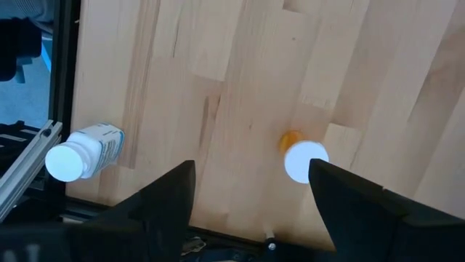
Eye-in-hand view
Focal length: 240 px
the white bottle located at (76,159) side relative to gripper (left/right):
left
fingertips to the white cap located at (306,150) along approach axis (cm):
11.6
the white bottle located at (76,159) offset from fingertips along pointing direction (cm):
11.4
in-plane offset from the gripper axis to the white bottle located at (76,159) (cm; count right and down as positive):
[-17.0, +5.5]
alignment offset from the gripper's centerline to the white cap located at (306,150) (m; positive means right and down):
[+0.062, +0.046]
